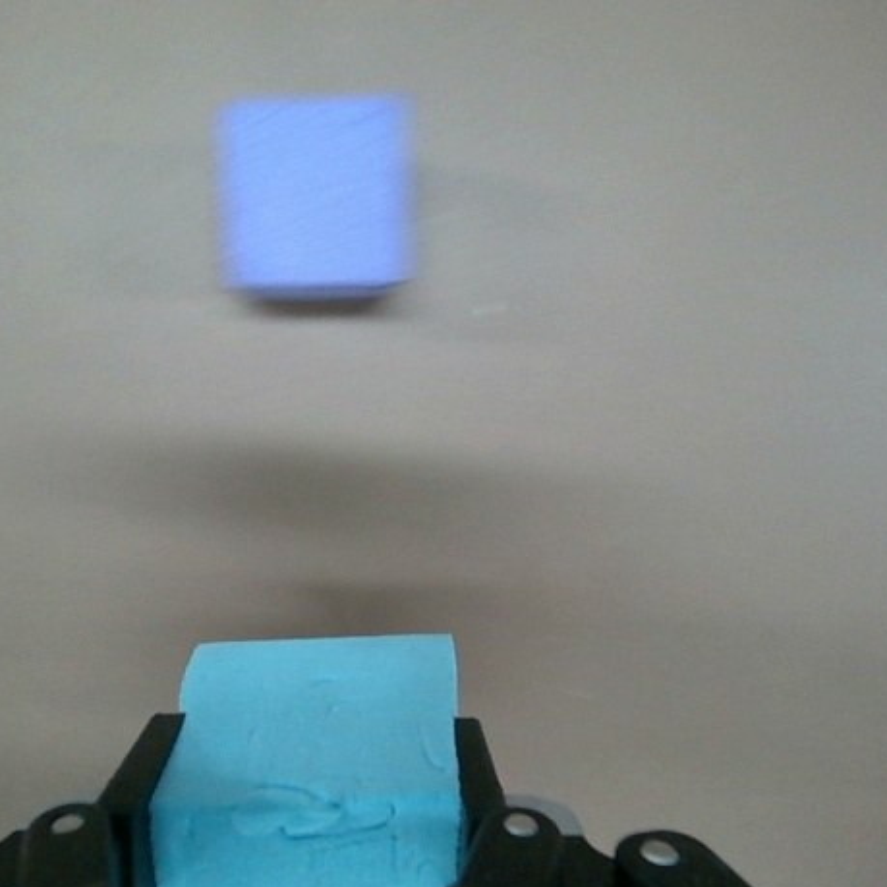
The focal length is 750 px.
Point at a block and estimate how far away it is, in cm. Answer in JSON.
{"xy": [310, 806], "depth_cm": 12.6}
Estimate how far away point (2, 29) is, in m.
0.280
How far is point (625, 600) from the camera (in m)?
0.332
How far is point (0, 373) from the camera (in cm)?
30.2
